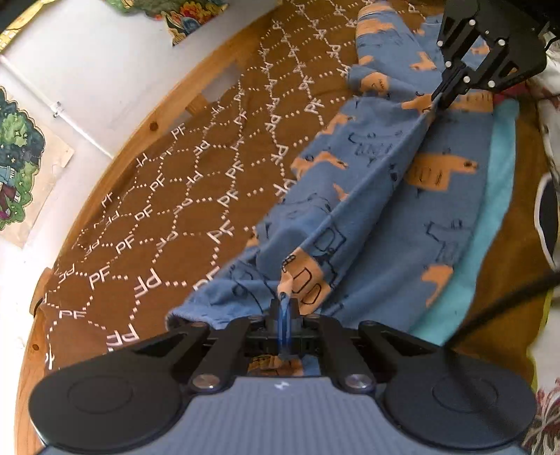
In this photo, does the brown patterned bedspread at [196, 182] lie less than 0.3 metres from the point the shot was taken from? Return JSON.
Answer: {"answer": false}
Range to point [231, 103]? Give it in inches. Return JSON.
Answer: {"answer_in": 19}
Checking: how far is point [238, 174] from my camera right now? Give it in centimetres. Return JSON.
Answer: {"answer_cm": 37}
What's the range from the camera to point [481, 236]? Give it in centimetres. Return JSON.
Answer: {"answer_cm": 16}
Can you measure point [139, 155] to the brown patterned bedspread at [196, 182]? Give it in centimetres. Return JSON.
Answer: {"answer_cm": 18}
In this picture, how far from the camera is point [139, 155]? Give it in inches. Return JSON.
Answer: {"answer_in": 18}
